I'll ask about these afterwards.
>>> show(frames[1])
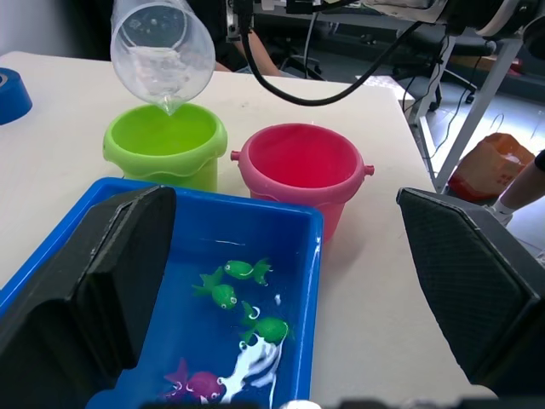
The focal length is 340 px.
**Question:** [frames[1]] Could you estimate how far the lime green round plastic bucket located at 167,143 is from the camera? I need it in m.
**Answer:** approx. 0.384 meters

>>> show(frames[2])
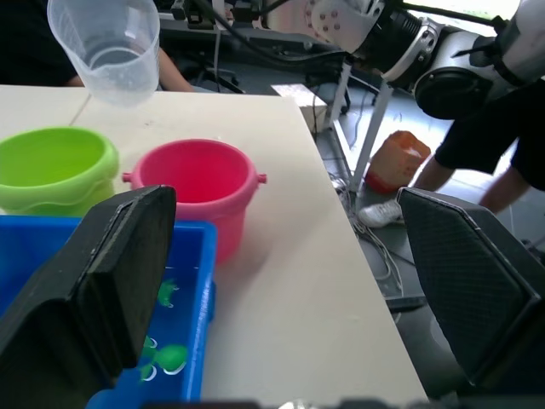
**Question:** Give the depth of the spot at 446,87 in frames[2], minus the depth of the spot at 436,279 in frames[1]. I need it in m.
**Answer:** 0.235 meters

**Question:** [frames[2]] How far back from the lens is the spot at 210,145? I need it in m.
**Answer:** approx. 0.355 meters

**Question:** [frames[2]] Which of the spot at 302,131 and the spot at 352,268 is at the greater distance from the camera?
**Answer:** the spot at 302,131

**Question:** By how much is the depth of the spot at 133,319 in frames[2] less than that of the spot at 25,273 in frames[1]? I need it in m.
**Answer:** 0.157 meters

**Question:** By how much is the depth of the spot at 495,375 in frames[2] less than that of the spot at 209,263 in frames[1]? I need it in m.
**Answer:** 0.242 meters

